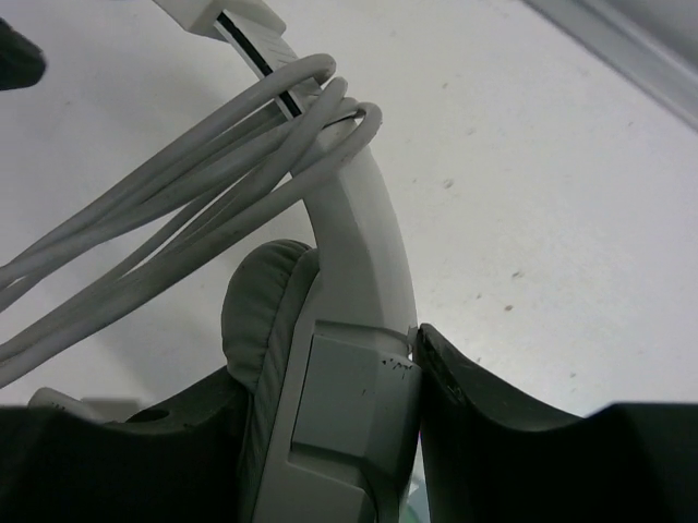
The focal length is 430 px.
In this picture, how far from the camera is point (x=272, y=234)? Roughly is fine. -> roughly 332 mm
Estimate, in the real 3D scene, the distance from point (x=192, y=138) to point (x=132, y=382). Roughly is fine. -> roughly 297 mm
Point (x=192, y=138) — depth? Roughly is fine. -> roughly 96 mm
Using depth, how far is point (x=272, y=234) from point (x=641, y=364)? Roughly is fine. -> roughly 298 mm
Determine whether point (x=298, y=253) is positioned farther from the camera than point (x=641, y=364). Reply YES or NO. -> NO
